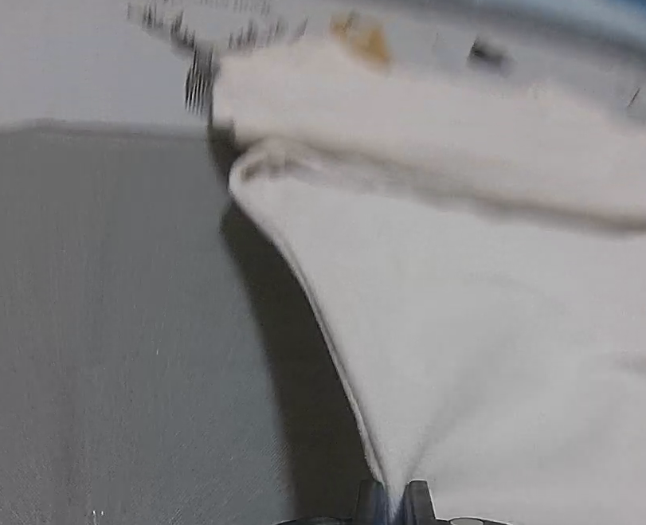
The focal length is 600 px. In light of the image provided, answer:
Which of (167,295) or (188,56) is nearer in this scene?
(167,295)

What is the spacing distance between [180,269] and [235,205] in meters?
0.071

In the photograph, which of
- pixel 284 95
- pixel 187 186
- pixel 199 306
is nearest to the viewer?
pixel 199 306

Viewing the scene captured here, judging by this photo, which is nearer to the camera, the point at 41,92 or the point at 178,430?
the point at 178,430

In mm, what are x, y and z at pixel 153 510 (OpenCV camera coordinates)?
(-88, 120, 271)

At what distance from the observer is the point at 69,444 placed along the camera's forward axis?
11.25 inches

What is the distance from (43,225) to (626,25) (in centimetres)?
101.6

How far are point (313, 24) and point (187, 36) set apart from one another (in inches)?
5.94

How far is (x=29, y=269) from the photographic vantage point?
13.89 inches

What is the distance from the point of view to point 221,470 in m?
0.293

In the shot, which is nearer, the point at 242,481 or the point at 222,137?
the point at 242,481

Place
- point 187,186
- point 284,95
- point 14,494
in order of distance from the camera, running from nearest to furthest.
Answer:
point 14,494 < point 187,186 < point 284,95

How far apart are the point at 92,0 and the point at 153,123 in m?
0.259

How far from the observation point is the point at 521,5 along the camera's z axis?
2.849 feet

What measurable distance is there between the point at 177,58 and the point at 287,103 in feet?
0.468

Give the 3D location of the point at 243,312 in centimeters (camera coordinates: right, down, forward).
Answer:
(-4.9, 3.0, 36.3)

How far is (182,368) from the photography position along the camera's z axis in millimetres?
330

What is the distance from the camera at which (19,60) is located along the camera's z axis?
19.66 inches

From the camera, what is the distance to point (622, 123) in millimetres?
684

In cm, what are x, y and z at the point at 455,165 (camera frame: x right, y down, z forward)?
(10.0, -7.7, 44.8)

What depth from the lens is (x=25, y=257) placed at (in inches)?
14.11

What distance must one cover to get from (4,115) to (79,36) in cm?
14.4

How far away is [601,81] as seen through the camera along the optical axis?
2.498 ft
